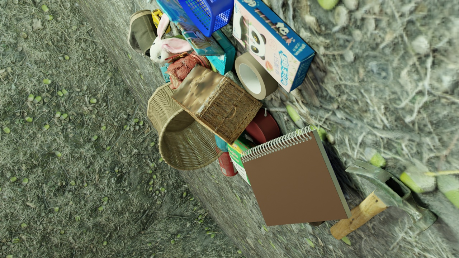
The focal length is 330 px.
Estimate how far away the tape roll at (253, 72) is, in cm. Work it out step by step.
Opposite edges: (236, 58), (270, 94)
Real size ≈ 9.5 cm
Apparent size = √((270 − 236)² + (94 − 58)²) = 50 px
Depth = focal length × real size / apparent size = 330 × 9.5 / 50 = 62.7 cm
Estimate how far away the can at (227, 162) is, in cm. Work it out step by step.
Opposite edges: (223, 152), (234, 176)
Real size ≈ 8.9 cm
Apparent size = √((234 − 223)² + (176 − 152)²) = 26 px
Depth = focal length × real size / apparent size = 330 × 8.9 / 26 = 113.0 cm
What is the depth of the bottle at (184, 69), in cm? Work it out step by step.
Opposite edges: (170, 86), (210, 63)
Real size ≈ 12.0 cm
Apparent size = √((210 − 170)² + (86 − 63)²) = 46 px
Depth = focal length × real size / apparent size = 330 × 12.0 / 46 = 86.1 cm
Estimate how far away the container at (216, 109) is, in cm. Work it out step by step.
Opposite edges: (184, 78), (247, 126)
Real size ≈ 18.0 cm
Apparent size = √((247 − 184)² + (126 − 78)²) = 79 px
Depth = focal length × real size / apparent size = 330 × 18.0 / 79 = 75.2 cm
